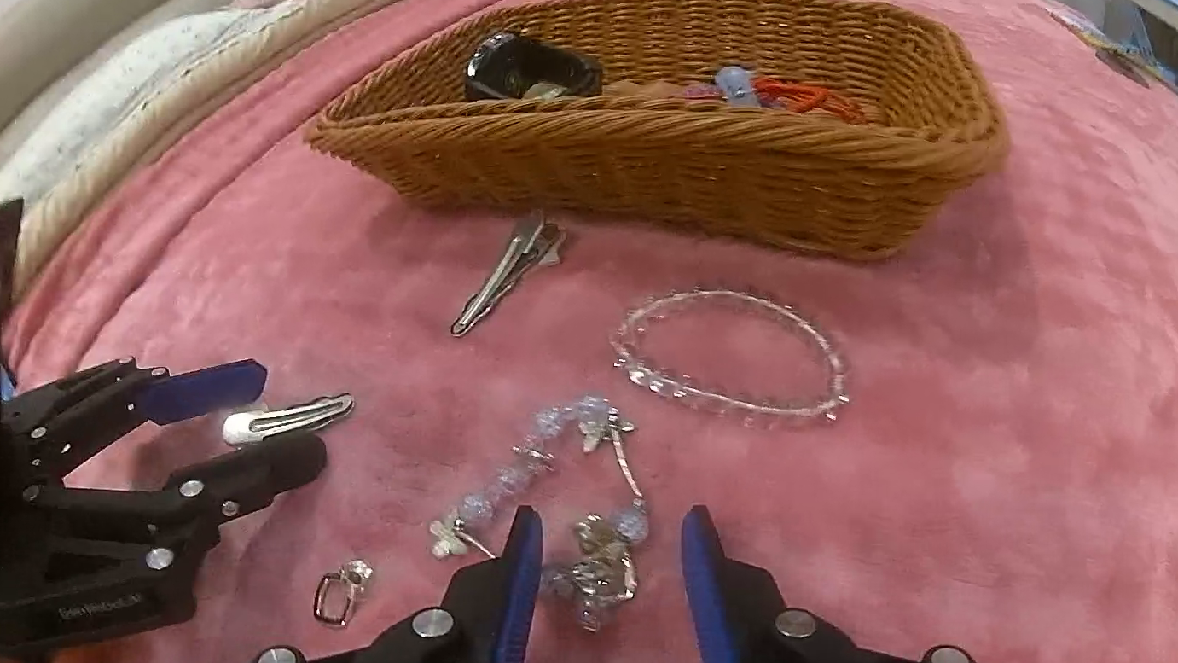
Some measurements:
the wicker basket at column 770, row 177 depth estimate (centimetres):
14
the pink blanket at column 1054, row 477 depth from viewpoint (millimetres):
107
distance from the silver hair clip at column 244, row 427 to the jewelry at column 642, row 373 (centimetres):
14
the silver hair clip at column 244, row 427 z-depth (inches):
6
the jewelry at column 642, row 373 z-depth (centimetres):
15
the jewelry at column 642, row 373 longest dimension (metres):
0.07
